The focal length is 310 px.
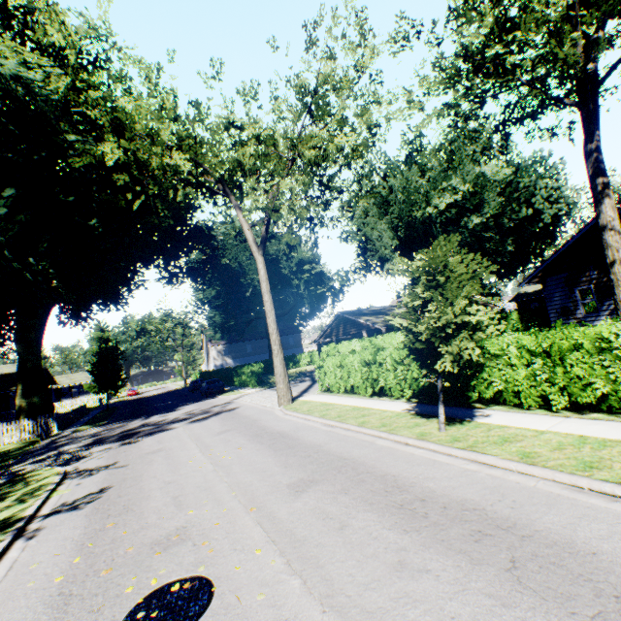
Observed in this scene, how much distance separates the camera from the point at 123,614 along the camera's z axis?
13.3 feet

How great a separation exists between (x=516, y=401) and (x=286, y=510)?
7724 millimetres

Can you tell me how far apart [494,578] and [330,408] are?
10906 millimetres

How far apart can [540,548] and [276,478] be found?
5.35 metres

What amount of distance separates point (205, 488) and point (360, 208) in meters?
37.8

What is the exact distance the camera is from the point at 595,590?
10.5 feet

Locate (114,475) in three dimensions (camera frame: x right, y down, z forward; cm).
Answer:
(-651, 548, 1029)

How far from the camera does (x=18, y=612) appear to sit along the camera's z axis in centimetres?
448

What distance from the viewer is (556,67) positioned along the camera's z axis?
29.3 ft

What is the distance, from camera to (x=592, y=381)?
25.5ft

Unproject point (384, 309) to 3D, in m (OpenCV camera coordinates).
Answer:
(7.37, -0.14, 30.84)

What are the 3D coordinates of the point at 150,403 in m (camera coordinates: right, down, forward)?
(-18.83, 10.93, 36.62)

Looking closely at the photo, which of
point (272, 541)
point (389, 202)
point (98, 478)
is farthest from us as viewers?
point (389, 202)

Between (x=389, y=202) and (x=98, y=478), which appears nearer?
(x=98, y=478)

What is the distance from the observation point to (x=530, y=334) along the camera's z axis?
32.7 ft

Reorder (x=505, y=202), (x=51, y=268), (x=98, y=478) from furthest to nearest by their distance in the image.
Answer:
(x=505, y=202) → (x=51, y=268) → (x=98, y=478)

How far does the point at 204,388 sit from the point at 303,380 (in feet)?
33.7

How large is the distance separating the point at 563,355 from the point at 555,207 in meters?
29.7

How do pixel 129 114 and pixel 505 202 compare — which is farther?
pixel 505 202

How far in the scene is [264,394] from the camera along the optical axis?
24375 mm

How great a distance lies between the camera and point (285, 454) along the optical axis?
9234 mm

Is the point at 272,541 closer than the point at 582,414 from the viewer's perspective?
Yes

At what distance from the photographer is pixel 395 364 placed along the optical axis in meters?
13.8
